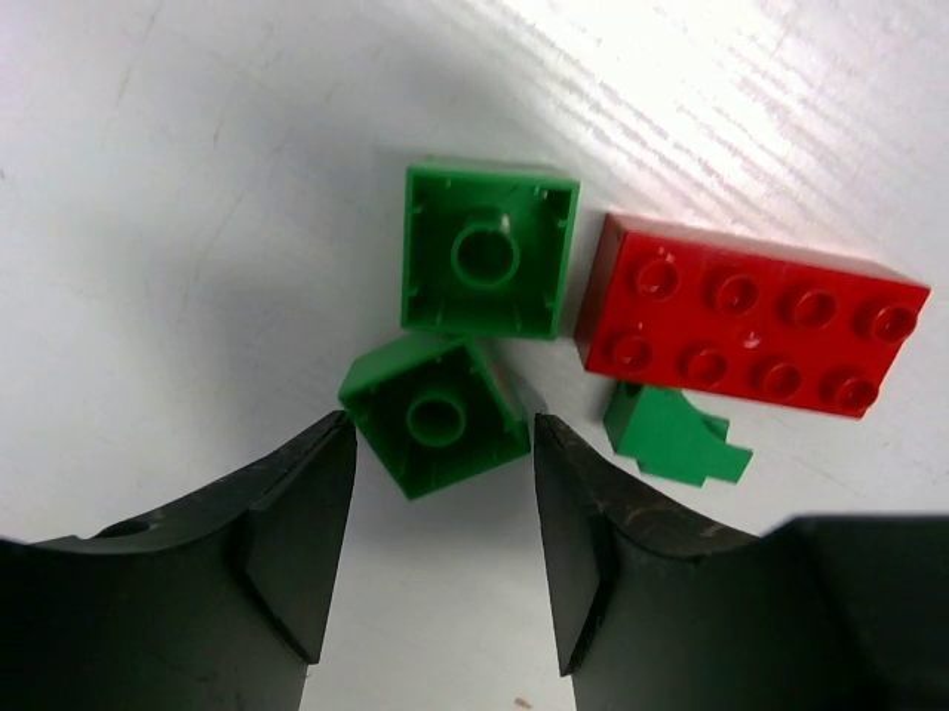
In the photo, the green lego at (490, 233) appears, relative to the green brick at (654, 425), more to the left.
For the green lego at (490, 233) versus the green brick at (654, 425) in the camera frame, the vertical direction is up.
